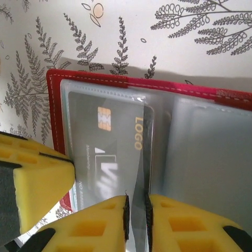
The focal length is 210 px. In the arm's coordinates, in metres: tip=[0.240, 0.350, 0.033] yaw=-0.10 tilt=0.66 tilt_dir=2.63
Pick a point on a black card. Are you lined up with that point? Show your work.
Black card: at (107, 152)
Spot straight below the gripper: (158, 186)
Offset right in the picture: about -0.029 m
Offset up in the picture: about 0.016 m
Picture right, in the arm's axes = (cos(yaw), sin(yaw)) = (cos(-0.10), sin(-0.10)) = (0.995, -0.100)
Picture up, in the arm's axes = (-sin(yaw), cos(yaw)) = (0.100, 0.995)
Move = offset right * picture right + offset up * picture up = -0.029 * (0.995, -0.100) + 0.016 * (0.100, 0.995) = (-0.027, 0.019) m
Goal = tip + move = (0.240, 0.350) + (-0.027, 0.019) = (0.213, 0.369) m
Distance to move = sqrt((-0.027)^2 + 0.019^2) = 0.033 m
Lined up (within 0.02 m)? 0.033 >= 0.02, so no
